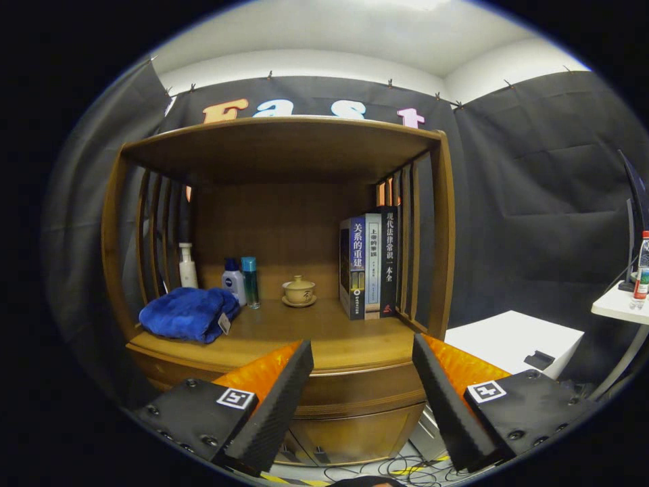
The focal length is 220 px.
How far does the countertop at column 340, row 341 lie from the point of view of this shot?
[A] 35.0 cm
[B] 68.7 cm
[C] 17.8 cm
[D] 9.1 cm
A
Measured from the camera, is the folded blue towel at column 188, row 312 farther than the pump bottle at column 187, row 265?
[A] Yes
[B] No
B
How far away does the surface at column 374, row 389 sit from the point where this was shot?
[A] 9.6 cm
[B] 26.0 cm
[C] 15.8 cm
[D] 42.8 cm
B
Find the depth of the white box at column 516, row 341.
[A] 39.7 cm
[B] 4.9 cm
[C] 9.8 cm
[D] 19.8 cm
A
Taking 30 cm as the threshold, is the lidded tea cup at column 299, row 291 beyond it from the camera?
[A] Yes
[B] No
A
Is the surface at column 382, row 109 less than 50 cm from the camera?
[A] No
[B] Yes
A
